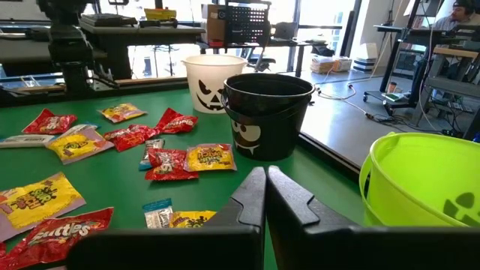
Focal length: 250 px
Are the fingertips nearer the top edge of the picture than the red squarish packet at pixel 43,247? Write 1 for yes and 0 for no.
1
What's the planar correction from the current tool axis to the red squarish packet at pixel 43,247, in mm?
197 mm left, 120 mm down
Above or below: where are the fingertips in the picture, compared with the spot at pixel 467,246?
above
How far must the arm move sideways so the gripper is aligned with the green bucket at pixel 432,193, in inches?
7.6 in right
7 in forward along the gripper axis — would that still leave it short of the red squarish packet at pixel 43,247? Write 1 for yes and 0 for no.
0
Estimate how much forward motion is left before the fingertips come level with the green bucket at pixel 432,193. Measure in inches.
5.0 in
